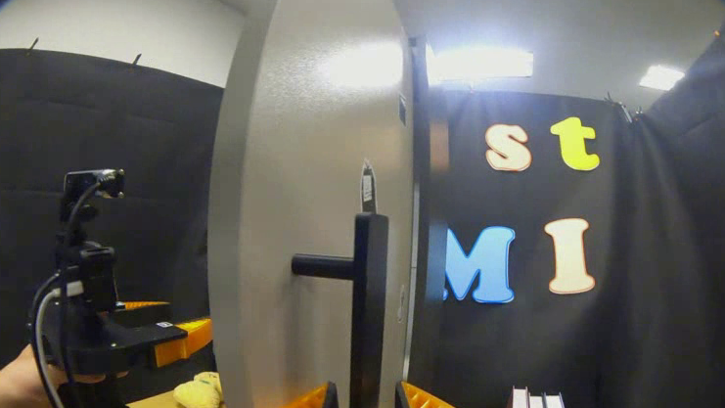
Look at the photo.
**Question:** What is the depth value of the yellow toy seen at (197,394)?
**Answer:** Approximately 20.4 inches.

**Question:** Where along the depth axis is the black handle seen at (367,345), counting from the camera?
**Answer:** Approximately 4.2 inches.

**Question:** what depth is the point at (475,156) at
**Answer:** Approximately 44.7 inches.

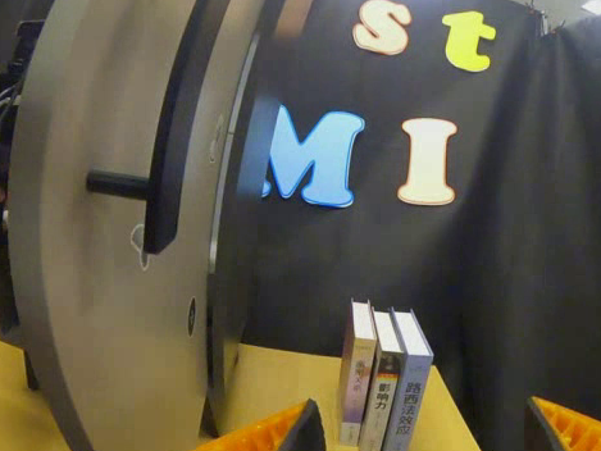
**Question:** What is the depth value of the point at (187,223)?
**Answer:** Approximately 13.1 inches.

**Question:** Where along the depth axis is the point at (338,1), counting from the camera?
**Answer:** Approximately 43.9 inches.

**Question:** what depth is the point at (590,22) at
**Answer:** Approximately 34.3 inches.

